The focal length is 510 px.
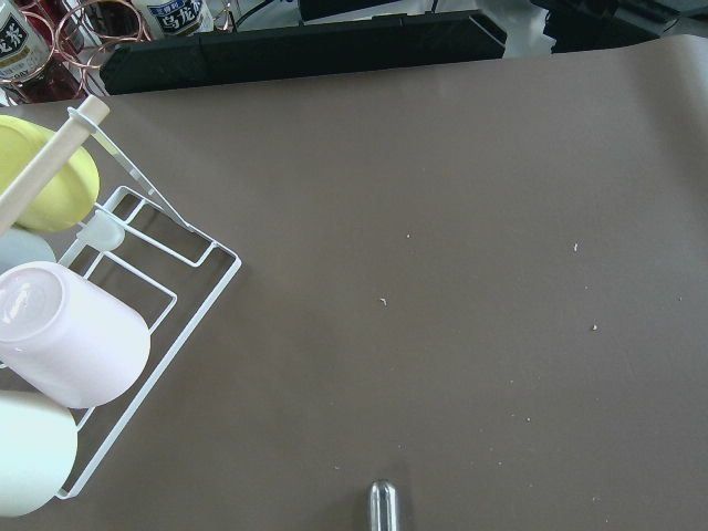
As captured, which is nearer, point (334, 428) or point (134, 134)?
point (334, 428)

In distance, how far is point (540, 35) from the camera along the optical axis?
0.634 metres

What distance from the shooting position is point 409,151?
485mm

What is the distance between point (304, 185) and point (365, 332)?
0.487 feet

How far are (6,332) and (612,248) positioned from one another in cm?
45.3

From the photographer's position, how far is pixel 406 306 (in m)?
0.440

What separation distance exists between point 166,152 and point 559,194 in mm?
368

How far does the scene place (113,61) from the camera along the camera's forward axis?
0.478 metres

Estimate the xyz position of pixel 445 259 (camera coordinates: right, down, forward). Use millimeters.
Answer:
(80, -8, 453)

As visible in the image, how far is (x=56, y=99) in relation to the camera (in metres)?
0.541

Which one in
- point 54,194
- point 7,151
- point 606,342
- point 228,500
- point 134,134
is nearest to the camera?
point 7,151

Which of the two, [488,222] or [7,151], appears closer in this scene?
[7,151]

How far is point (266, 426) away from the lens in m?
0.412

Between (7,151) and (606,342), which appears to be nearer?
(7,151)

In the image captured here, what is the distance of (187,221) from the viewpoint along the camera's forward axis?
1.531ft

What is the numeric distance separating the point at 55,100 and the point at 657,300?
617 mm

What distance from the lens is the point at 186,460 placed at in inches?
15.94

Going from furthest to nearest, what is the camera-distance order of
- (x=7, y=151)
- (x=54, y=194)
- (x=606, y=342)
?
(x=606, y=342) → (x=54, y=194) → (x=7, y=151)

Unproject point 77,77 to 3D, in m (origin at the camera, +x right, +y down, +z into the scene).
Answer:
(-0.306, -0.211, 0.568)

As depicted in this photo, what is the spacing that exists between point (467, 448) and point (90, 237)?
0.309m

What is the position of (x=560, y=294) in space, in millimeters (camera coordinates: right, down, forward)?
(177, 23, 442)

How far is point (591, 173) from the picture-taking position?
476 mm

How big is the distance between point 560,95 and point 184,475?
18.89 inches
